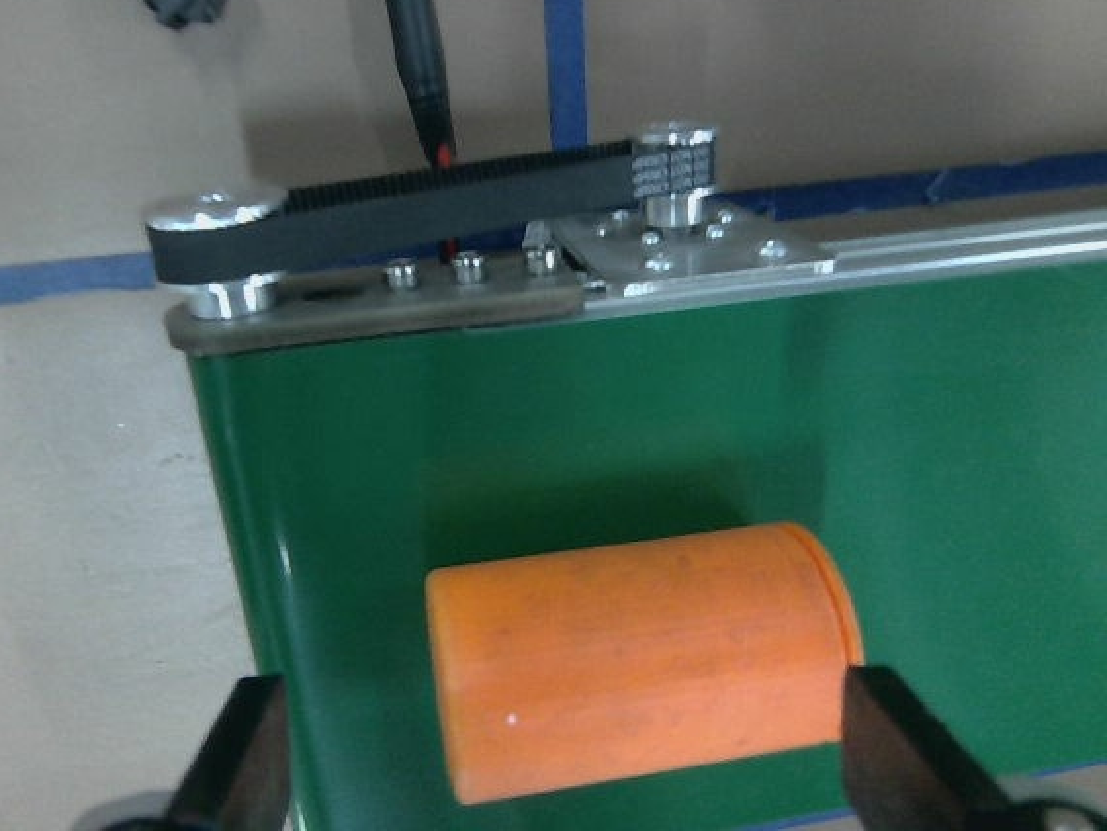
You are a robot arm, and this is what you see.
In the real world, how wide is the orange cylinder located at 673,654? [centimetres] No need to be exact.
approx. 4 cm
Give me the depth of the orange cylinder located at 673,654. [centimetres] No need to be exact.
approx. 18 cm
